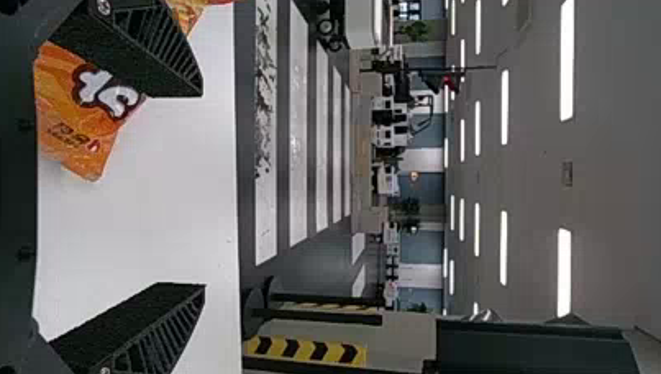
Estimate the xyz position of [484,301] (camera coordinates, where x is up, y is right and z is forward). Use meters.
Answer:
(-2.376, 3.210, 7.331)

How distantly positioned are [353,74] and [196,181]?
20.405ft

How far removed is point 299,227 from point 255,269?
103.9 centimetres

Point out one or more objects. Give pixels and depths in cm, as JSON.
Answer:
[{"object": "orange bag", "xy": [81, 115], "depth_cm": 32.9}]

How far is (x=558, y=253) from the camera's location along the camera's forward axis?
3.838 m

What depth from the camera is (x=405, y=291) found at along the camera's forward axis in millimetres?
12855

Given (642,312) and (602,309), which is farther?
(602,309)

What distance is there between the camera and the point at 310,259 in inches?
153.96

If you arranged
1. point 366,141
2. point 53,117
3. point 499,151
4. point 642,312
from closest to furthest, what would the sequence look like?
point 53,117, point 642,312, point 499,151, point 366,141

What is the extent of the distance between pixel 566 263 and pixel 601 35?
2.206 meters

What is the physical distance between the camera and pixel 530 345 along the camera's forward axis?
1403 millimetres

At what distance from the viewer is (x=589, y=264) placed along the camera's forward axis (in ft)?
10.543

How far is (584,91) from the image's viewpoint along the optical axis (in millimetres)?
3361

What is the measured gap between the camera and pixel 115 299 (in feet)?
1.212

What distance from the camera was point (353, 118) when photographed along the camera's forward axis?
6833mm

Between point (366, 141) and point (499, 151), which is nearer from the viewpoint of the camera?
point (499, 151)

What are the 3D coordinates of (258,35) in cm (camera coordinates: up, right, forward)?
(108.3, -51.4, 254.3)

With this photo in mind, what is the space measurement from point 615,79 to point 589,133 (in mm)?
554
